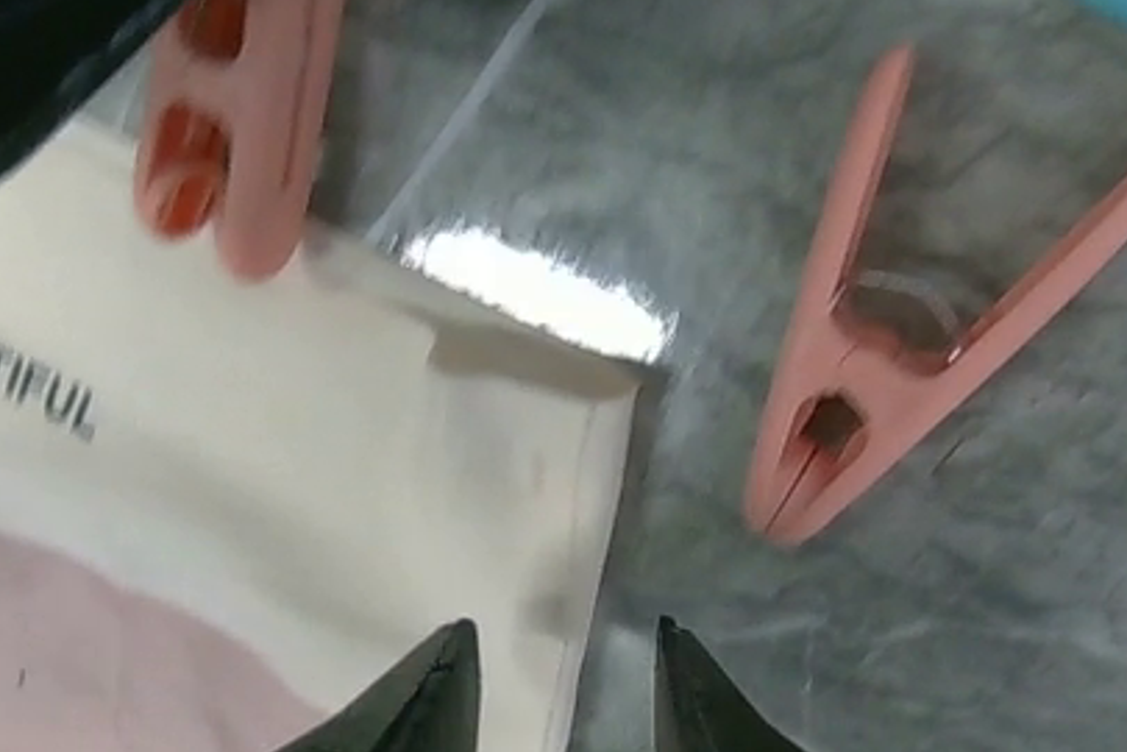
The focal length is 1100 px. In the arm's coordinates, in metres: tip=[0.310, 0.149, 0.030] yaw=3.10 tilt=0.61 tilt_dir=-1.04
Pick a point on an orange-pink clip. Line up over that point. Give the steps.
Orange-pink clip: pixel (249, 57)
Where the gripper would land: (611, 595)
Gap right in the image ≈ -0.042 m
Gap up in the image ≈ 0.076 m
Image right, in the arm's axes = (cos(yaw), sin(yaw)) = (cos(3.10), sin(3.10)) = (-0.999, 0.042)
Image up, in the arm's axes = (-sin(yaw), cos(yaw)) = (-0.042, -0.999)
Move = gap right * image right + gap up * image up = -0.042 * (-0.999, 0.042) + 0.076 * (-0.042, -0.999) = (0.039, -0.078) m
Goal = tip + move = (0.310, 0.149) + (0.039, -0.078) = (0.349, 0.071) m
Length of the move = sqrt(0.039^2 + (-0.078)^2) = 0.087 m
Already lined up (within 0.02 m)? 0.087 >= 0.02, so no
